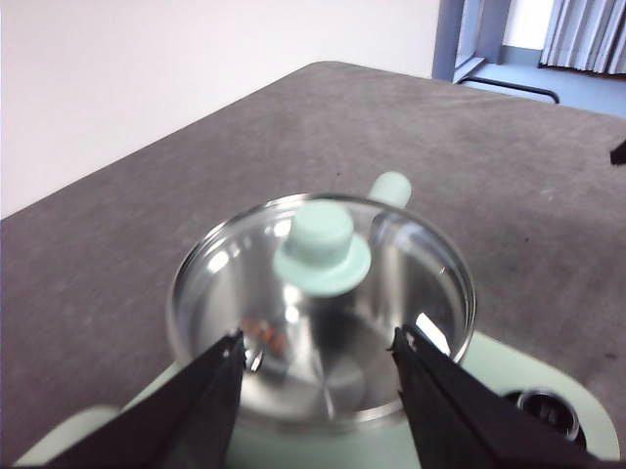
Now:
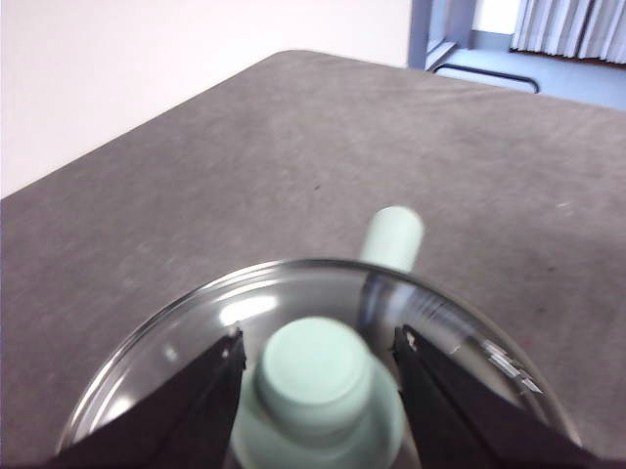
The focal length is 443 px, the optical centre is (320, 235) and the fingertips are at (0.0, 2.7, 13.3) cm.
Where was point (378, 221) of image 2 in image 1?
[378, 181]
